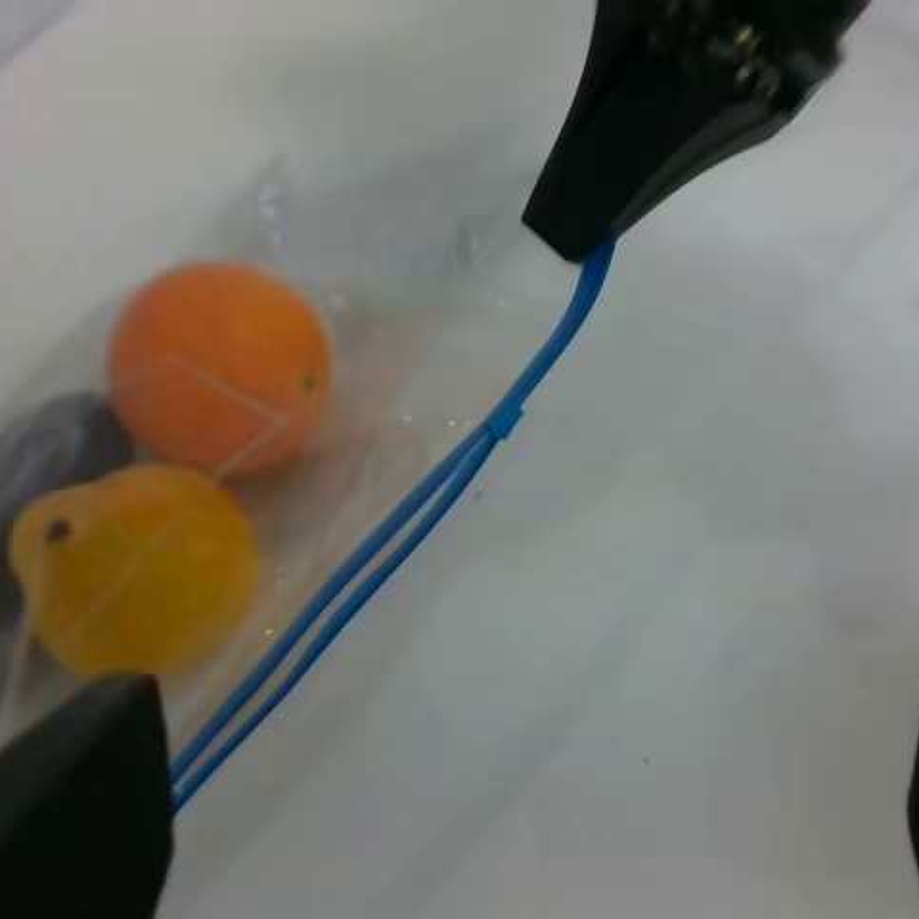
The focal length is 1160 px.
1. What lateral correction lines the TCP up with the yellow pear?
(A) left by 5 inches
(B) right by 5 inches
(A) left by 5 inches
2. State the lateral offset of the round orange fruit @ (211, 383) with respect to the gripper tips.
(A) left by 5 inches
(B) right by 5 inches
(A) left by 5 inches
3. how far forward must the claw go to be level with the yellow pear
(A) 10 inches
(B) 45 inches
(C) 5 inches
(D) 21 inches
(A) 10 inches
